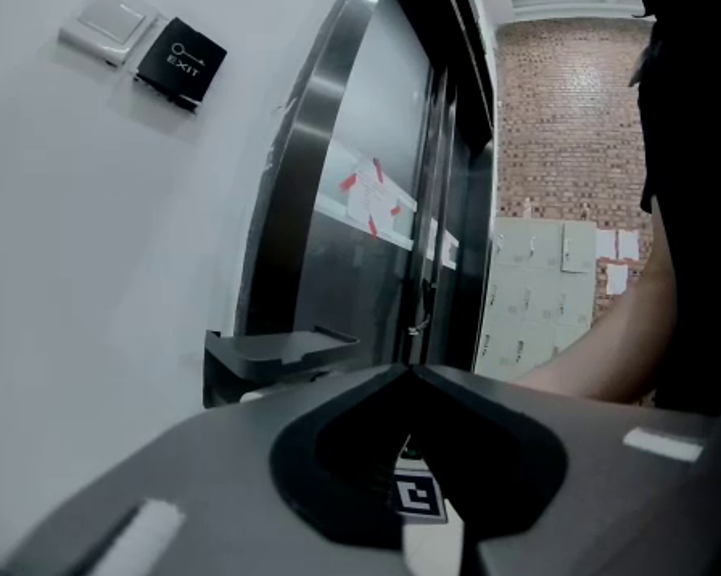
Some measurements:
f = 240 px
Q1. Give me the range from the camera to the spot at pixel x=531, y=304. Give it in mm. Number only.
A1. 1810

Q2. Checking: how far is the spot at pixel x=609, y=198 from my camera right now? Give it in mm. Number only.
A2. 1513

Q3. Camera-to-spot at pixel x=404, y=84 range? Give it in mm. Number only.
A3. 880

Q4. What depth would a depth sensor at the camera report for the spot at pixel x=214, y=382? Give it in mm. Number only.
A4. 262

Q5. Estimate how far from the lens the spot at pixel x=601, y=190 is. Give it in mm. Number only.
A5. 1553

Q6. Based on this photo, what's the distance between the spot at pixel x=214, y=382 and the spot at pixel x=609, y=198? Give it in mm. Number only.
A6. 3018

